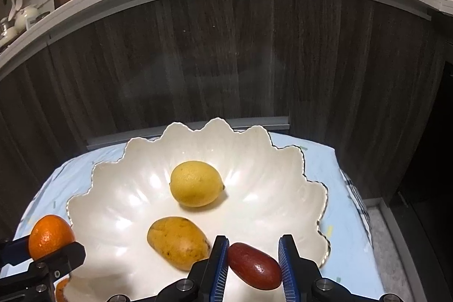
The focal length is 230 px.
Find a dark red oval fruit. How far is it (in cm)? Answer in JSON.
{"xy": [254, 266], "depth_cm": 10.4}
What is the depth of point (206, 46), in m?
0.403
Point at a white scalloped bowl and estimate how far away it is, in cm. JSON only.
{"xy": [121, 187], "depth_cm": 26.9}
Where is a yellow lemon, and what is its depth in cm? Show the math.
Position in the image: (197, 184)
Endpoints: (170, 190), (221, 177)
Size in pixels = √((221 − 170)² + (190 − 177)²) = 53 px
Actual size ≈ 6.1 cm
Distance = focal length × actual size / size in pixels = 230 × 6.1 / 53 = 26.5 cm
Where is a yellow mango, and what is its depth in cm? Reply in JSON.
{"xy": [178, 242], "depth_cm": 20.3}
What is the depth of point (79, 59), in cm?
36.3
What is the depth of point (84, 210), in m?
0.219
